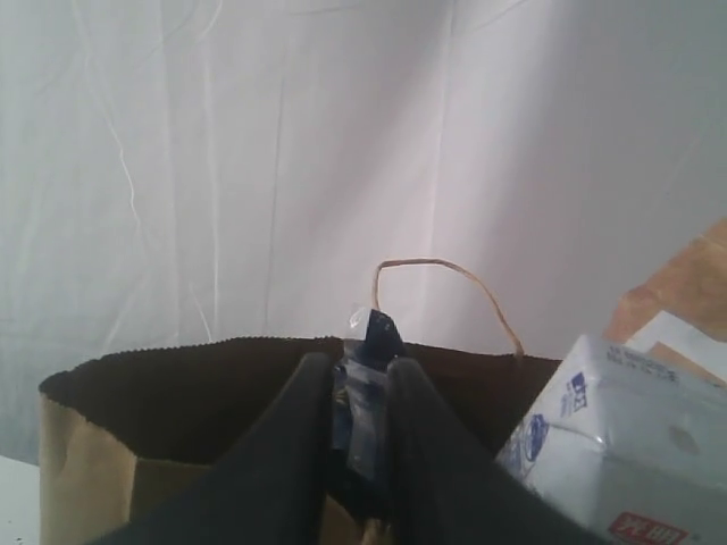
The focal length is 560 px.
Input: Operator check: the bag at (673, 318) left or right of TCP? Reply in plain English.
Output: For the bag at (673, 318), it's right.
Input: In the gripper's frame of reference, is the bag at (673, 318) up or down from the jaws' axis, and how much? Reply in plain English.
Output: It's 34 mm down.
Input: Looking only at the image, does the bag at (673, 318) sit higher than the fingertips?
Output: Yes.
